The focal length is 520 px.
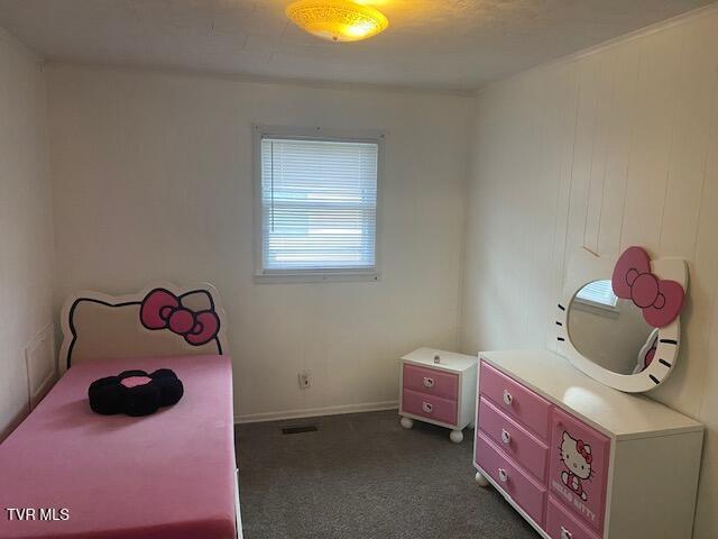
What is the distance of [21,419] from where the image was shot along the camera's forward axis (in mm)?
2537

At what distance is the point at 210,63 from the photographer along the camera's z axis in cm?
295

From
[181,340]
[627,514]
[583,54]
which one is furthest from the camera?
[181,340]

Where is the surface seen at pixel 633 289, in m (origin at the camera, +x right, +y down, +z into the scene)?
(1.18, 0.08, 2.24)

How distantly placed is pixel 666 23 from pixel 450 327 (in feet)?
7.85

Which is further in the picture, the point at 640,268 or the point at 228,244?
the point at 228,244

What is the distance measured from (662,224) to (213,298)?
2445 millimetres

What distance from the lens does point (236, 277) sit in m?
3.42

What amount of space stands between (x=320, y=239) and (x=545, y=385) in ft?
5.86

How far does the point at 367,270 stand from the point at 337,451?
1232 millimetres

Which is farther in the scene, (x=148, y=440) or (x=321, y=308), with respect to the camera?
(x=321, y=308)

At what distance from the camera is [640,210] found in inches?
88.9

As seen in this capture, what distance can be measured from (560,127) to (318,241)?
1662 mm

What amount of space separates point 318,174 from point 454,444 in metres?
1.96

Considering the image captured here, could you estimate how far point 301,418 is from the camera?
3625mm

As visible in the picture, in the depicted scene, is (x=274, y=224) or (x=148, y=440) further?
(x=274, y=224)

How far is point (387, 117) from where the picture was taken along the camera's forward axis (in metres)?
3.56

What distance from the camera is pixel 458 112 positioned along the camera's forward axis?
3691 millimetres

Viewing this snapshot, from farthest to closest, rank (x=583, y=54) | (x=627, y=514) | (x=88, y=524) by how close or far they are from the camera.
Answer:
(x=583, y=54)
(x=627, y=514)
(x=88, y=524)

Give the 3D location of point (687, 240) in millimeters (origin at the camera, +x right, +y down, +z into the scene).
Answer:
(1289, -112, 2037)

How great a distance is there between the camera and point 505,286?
332 cm

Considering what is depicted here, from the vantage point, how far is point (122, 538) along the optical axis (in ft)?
5.01

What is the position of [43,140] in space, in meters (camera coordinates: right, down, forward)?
(-1.80, -0.73, 2.95)
